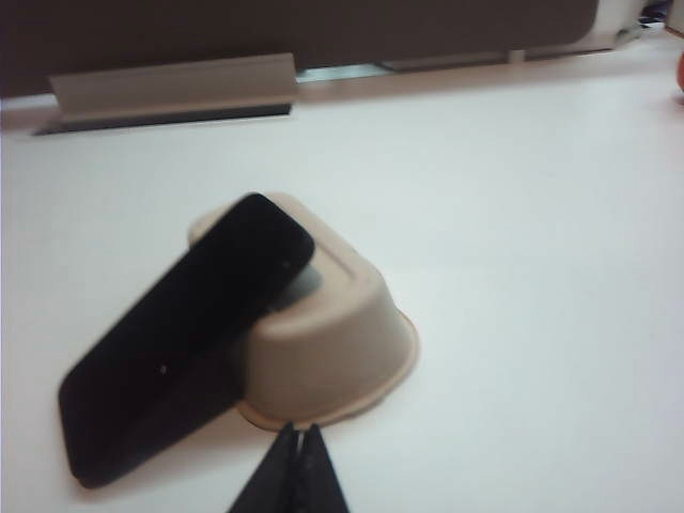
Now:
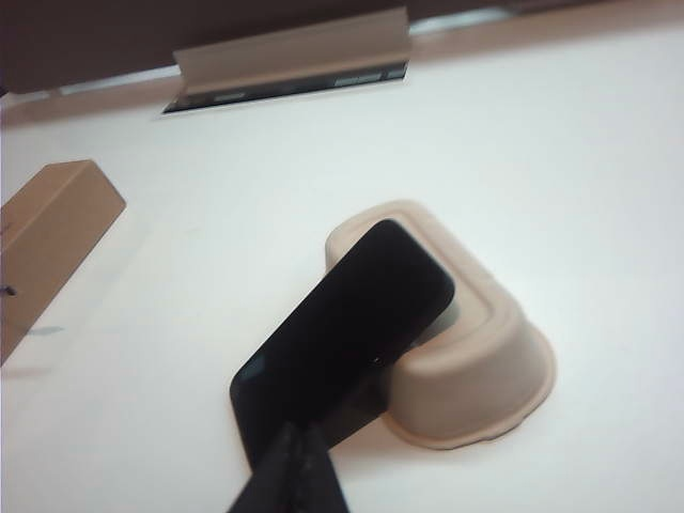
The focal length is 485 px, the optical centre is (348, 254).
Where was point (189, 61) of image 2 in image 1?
[66, 88]
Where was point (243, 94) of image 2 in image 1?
[123, 123]
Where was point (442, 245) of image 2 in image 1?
[310, 227]
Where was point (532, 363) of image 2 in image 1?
[395, 333]
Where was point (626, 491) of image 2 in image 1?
[488, 452]
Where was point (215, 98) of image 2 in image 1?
[92, 126]
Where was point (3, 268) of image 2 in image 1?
out of view
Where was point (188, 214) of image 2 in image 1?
[40, 224]
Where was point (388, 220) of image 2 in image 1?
[254, 194]
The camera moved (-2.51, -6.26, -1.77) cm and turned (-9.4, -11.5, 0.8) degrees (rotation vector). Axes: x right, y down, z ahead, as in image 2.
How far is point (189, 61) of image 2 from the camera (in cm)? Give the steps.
Same point in image 1: (66, 88)
Lens distortion: small
Without the rotation = (66, 88) rotated by (9.4, 11.5, -0.8) degrees = (167, 17)
Shift in y = 17 - 61 = -44 px
Pixels from centre = 17 - 254 = -237 px
Depth = (focal length · move down - pixels from centre · move ahead) / shift = (485 · (-6.26) - (-237) · (-1.77)) / (-44) = (-3036.1 - 419.49) / (-44) = -3455.59 / (-44) = 78.5 cm
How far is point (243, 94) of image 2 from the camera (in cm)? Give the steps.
Same point in image 1: (123, 123)
Lens distortion: small
Without the rotation = (123, 123) rotated by (9.4, 11.5, -0.8) degrees = (221, 48)
Shift in y = 48 - 94 = -46 px
Pixels from centre = 48 - 254 = -206 px
Depth = (focal length · move down - pixels from centre · move ahead) / shift = (485 · (-6.26) - (-206) · (-1.77)) / (-46) = (-3036.1 - 364.62) / (-46) = -3400.72 / (-46) = 73.9 cm
